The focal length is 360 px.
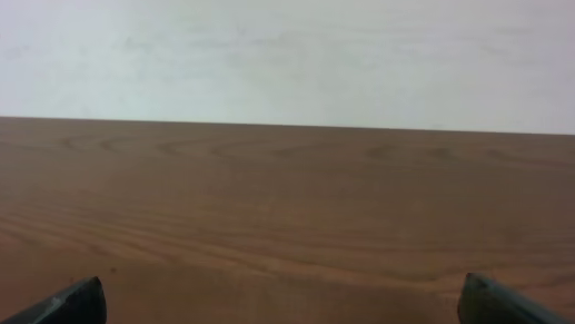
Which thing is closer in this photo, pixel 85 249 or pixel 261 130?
pixel 85 249

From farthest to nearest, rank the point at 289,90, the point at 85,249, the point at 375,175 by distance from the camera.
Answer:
1. the point at 289,90
2. the point at 375,175
3. the point at 85,249

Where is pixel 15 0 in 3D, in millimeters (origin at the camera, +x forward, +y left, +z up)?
(618, 473, 280)

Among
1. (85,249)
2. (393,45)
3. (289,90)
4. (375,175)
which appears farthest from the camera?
(289,90)

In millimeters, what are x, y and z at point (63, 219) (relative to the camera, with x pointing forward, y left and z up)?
(414, 263, -68)

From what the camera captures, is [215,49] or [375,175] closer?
[375,175]

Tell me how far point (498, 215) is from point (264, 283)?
0.261 metres

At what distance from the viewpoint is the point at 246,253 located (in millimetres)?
353

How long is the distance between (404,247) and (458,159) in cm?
20.3

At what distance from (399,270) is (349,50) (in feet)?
1.118

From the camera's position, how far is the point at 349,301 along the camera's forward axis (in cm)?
29.7

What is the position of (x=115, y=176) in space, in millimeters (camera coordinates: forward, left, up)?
(499, 242, -20)

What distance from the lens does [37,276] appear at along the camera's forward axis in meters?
0.337

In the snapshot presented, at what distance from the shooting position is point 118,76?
0.644 meters

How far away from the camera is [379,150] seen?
52.6 cm

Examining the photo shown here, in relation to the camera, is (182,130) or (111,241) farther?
(182,130)

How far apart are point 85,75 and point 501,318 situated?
2.430ft

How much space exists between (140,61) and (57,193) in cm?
26.9

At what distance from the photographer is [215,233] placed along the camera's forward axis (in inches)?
15.02

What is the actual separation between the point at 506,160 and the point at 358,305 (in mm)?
322

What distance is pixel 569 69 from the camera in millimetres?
494

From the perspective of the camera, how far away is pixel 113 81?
650 millimetres

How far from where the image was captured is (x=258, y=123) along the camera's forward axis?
0.628 m
